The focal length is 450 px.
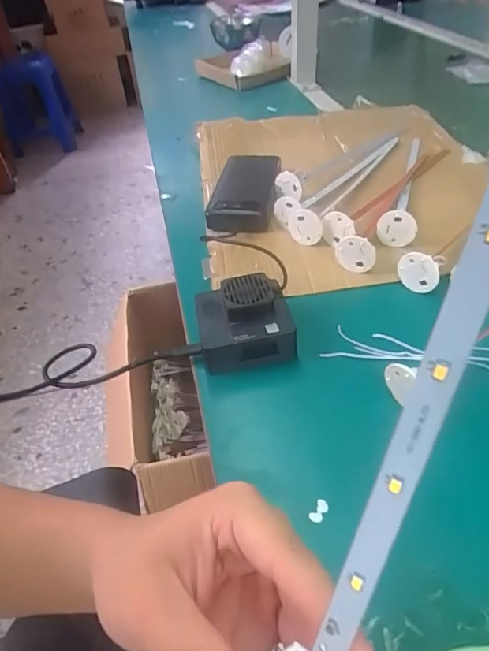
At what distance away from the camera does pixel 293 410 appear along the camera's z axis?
1.207 ft

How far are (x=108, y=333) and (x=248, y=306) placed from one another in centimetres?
135.3

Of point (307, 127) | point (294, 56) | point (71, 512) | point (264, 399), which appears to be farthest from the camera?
point (294, 56)

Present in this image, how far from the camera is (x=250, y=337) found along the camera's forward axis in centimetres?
35.6

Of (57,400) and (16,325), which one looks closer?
(57,400)

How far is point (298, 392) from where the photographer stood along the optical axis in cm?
36.9

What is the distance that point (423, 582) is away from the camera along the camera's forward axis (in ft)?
0.815

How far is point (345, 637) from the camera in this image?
133mm

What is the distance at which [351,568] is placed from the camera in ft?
0.420

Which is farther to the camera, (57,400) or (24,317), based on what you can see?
(24,317)

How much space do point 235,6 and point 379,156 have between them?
1.382 meters

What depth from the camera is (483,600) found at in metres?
0.240

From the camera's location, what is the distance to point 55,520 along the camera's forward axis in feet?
0.841

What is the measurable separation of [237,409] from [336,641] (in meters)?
0.241

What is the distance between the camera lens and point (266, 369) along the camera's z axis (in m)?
0.373

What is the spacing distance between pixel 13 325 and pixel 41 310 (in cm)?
11.4

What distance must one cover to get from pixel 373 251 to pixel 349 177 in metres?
0.198

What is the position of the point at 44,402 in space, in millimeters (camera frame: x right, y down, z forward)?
(-606, 233, 1372)

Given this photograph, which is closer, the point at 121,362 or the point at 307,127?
the point at 307,127

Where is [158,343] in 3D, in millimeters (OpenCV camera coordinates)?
(-255, 52, 1338)

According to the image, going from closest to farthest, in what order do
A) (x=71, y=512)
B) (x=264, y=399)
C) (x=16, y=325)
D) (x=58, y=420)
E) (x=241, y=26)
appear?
(x=71, y=512) → (x=264, y=399) → (x=241, y=26) → (x=58, y=420) → (x=16, y=325)

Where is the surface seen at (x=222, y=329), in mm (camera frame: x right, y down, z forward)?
(-17, 3, 364)

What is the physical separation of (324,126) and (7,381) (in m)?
1.288
